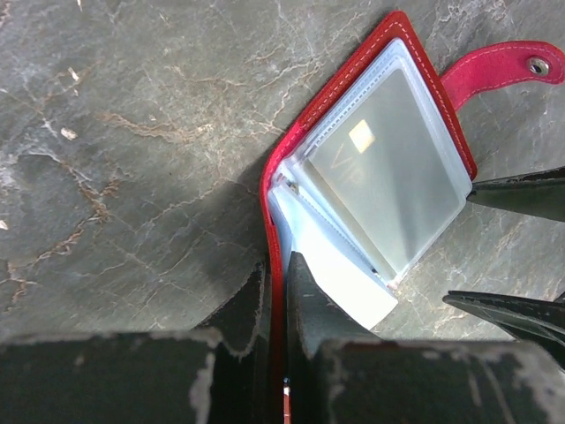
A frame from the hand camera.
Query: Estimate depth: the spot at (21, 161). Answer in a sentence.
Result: From the viewpoint of this photo, the spot at (21, 161) is 10.3 centimeters away.
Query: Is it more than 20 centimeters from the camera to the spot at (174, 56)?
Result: No
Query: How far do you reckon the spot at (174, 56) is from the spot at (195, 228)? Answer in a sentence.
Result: A string stretched from the spot at (174, 56) to the spot at (195, 228) would measure 5.6 centimeters.
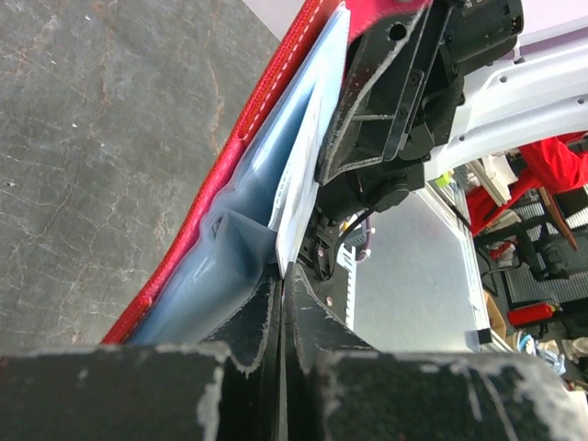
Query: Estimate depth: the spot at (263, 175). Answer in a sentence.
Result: From the viewpoint of this photo, the spot at (263, 175) is 12.5 centimeters away.
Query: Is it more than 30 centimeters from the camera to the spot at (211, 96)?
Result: Yes
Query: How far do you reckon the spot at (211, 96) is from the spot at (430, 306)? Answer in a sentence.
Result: A string stretched from the spot at (211, 96) to the spot at (430, 306) would measure 47.2 centimeters.
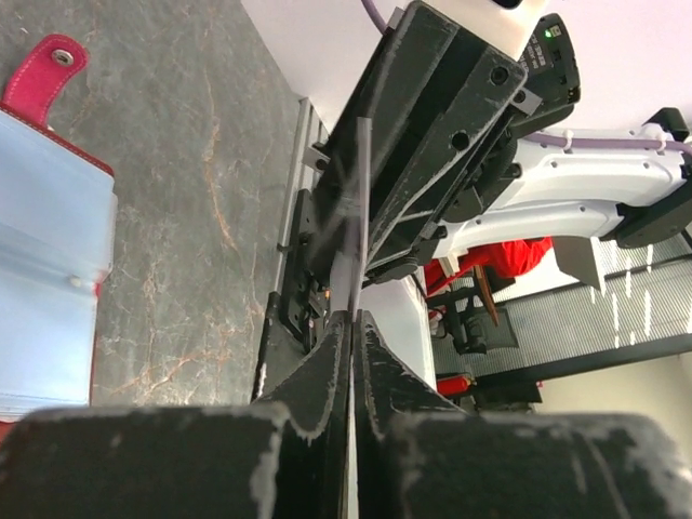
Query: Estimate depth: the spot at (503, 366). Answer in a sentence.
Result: From the viewpoint of this photo, the spot at (503, 366) is 401.5 centimeters away.
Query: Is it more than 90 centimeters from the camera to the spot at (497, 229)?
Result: No
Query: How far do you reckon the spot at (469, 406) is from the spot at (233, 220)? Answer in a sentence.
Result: A string stretched from the spot at (469, 406) to the spot at (233, 220) would measure 412.5 centimeters.
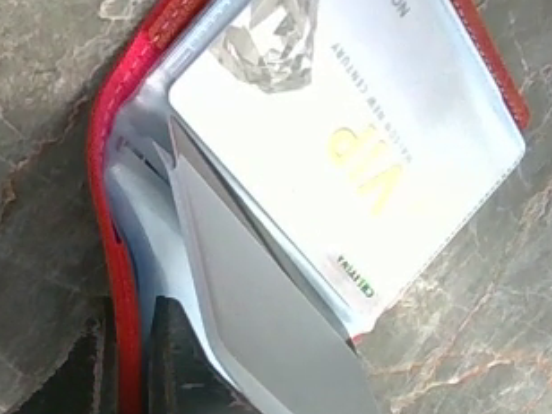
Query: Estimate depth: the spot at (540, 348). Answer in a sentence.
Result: From the viewpoint of this photo, the spot at (540, 348) is 27.4 centimeters away.
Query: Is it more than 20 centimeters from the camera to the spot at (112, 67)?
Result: No
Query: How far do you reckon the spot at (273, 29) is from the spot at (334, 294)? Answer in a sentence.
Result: A string stretched from the spot at (273, 29) to the spot at (334, 294) would measure 6.8 centimeters.
